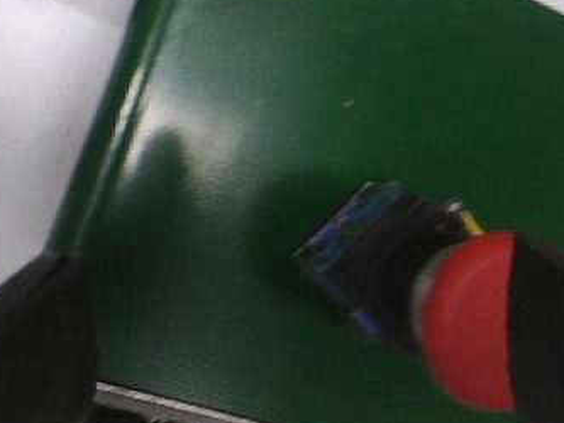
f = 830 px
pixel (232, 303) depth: 24 cm.
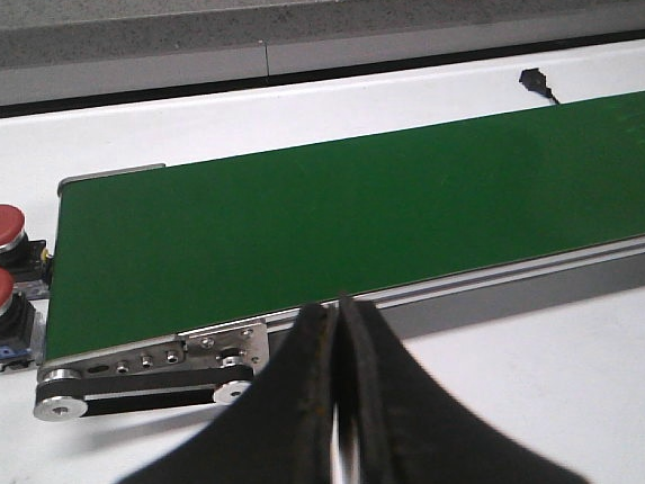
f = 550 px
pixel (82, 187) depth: 42 cm.
